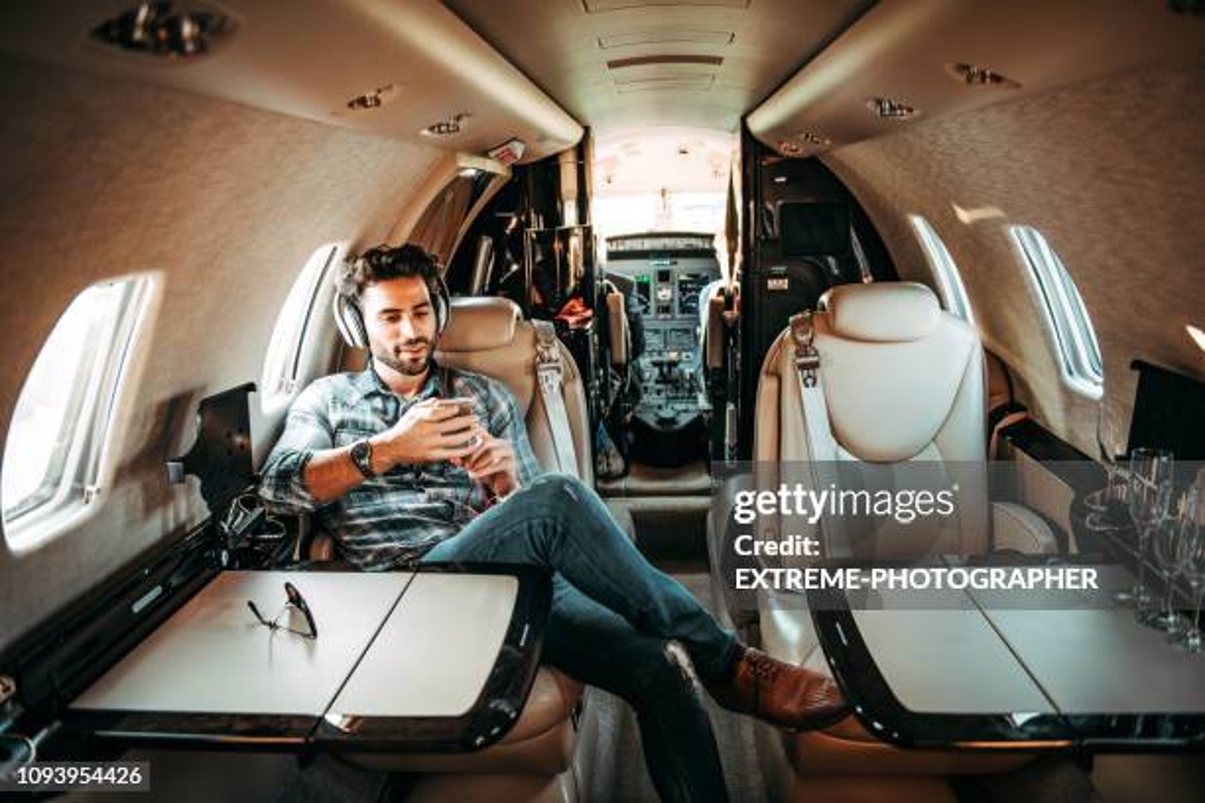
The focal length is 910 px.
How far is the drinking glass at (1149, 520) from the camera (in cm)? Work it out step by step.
Opposite edges: (1147, 449), (1147, 607)
Actual size ≈ 35.5 cm
Apparent size = 607 - 449 = 158 px
Depth = focal length · actual size / apparent size = 910 · 35.5 / 158 = 204.5 cm
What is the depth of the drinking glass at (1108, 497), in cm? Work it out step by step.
Opposite edges: (1106, 465), (1106, 532)
Actual size ≈ 18.5 cm
Apparent size = 532 - 465 = 67 px
Depth = focal length · actual size / apparent size = 910 · 18.5 / 67 = 251.3 cm
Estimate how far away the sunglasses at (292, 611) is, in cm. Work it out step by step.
Opposite edges: (285, 581), (313, 639)
Actual size ≈ 13.9 cm
Apparent size = √((313 - 285)² + (639 - 581)²) = 64 px
Depth = focal length · actual size / apparent size = 910 · 13.9 / 64 = 197.6 cm
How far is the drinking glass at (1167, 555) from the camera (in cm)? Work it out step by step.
Opposite edges: (1192, 484), (1192, 646)
Actual size ≈ 34.2 cm
Apparent size = 646 - 484 = 162 px
Depth = focal length · actual size / apparent size = 910 · 34.2 / 162 = 192.1 cm
